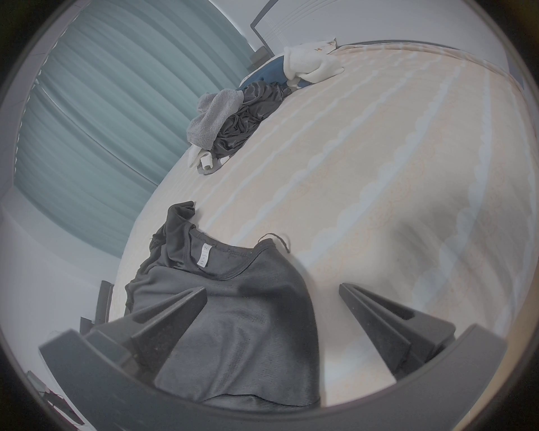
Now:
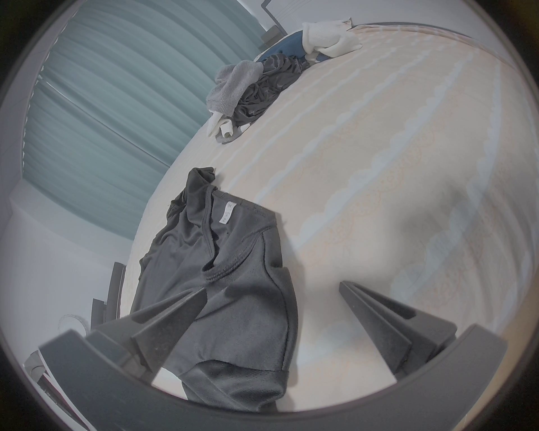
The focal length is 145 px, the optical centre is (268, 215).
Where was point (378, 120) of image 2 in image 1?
[350, 165]
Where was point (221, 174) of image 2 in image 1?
[200, 210]
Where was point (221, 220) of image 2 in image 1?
[198, 262]
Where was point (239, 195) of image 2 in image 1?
[215, 237]
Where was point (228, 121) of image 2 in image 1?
[208, 154]
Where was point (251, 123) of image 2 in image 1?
[230, 155]
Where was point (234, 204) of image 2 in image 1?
[210, 246]
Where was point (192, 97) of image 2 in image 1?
[181, 117]
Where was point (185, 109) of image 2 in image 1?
[174, 128]
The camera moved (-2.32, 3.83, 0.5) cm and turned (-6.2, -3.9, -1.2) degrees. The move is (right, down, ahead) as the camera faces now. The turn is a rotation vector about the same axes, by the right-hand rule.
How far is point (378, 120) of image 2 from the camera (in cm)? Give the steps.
Match in image 1: (350, 165)
Lens distortion: too large to triangulate
Depth by eye ≈ 11.3 cm
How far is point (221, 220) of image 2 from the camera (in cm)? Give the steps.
Match in image 1: (198, 262)
Lens distortion: too large to triangulate
Depth by eye ≈ 19.5 cm
